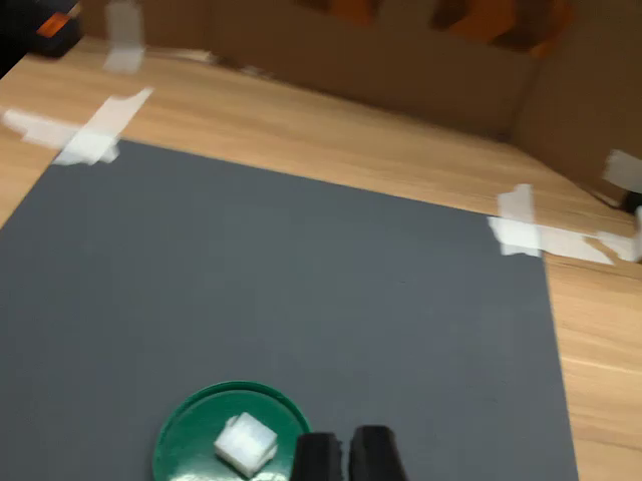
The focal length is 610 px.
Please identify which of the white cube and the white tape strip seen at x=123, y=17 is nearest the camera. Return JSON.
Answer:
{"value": "white cube"}
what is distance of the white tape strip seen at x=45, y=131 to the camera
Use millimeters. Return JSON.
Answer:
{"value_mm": 518}
